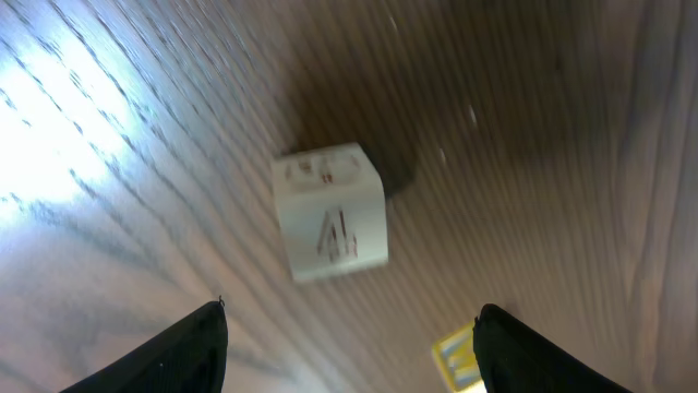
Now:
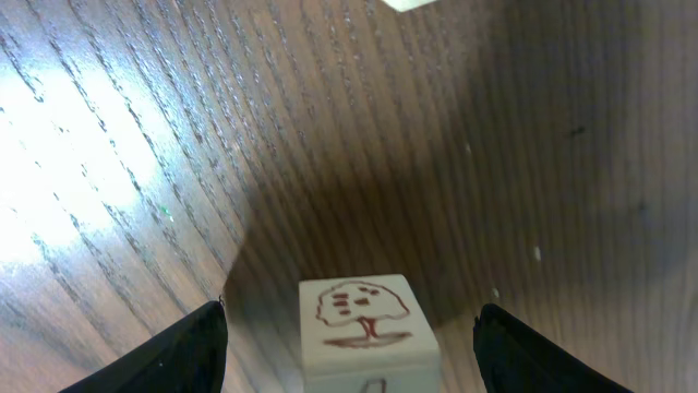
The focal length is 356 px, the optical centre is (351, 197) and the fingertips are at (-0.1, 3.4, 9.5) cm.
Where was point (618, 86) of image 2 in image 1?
out of view
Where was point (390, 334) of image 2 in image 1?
[344, 180]
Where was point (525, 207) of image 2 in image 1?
[453, 74]
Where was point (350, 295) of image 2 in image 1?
[312, 159]
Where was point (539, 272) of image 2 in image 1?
[477, 134]
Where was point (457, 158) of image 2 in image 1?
[385, 33]
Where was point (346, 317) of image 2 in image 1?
[309, 175]
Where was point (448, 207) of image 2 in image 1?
[386, 80]
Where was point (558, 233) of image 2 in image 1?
[488, 95]
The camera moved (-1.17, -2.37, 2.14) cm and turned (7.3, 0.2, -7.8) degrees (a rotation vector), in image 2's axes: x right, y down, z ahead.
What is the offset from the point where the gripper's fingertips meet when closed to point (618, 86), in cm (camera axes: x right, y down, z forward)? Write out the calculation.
Same point in image 1: out of view, so can't triangulate
Depth ≈ 9.2 cm
Right of the camera = (x - centre x) · depth / focal length = (618 - 351) · 9.2 / 356 = 6.9 cm
Down from the camera = (y - centre y) · depth / focal length = (86 - 197) · 9.2 / 356 = -2.9 cm
Offset = (right, down, depth) - fingertips = (6.9, -2.9, 9.2) - (-0.1, 3.4, 9.5) = (7.0, -6.3, -0.3) cm
Between the fingers? no
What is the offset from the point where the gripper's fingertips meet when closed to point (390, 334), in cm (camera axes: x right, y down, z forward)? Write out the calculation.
Same point in image 1: (344, 180)
Lens distortion: small
Corrected for the turn = (344, 180) rotated by (-7.3, -0.2, 7.8) degrees = (342, 224)
Shift in y = 224 - 334 = -110 px
Pixels from centre = 224 - 197 = 27 px
Depth = (focal length · move down - pixels from centre · move ahead) / shift = (356 · (-2.37) - 27 · 2.14) / (-110) = (-843.72 - 57.78) / (-110) = -901.5 / (-110) = 8.2 cm
Right of the camera = (x - centre x) · depth / focal length = (390 - 351) · 8.2 / 356 = 0.9 cm
Down from the camera = (y - centre y) · depth / focal length = (334 - 197) · 8.2 / 356 = 3.2 cm
Offset = (right, down, depth) - fingertips = (0.9, 3.2, 8.2) - (-0.1, 3.4, 9.5) = (1.0, -0.2, -1.3) cm
Between the fingers? yes
